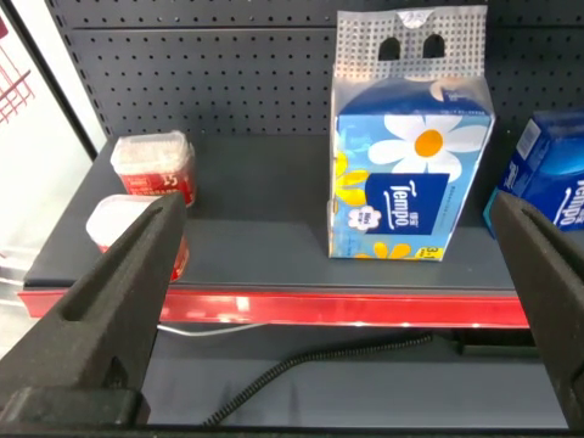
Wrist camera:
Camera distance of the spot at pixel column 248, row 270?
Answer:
Approximately 47.5 centimetres.
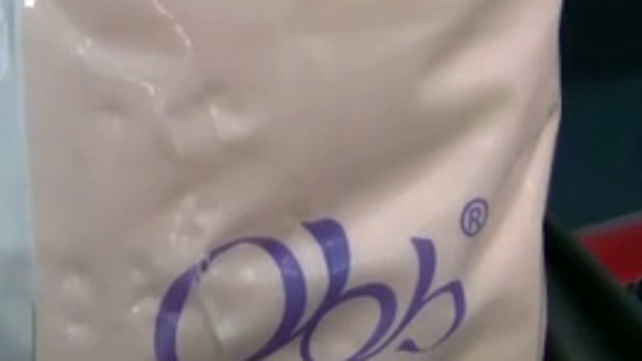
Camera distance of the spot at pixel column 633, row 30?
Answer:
Approximately 79.7 centimetres.
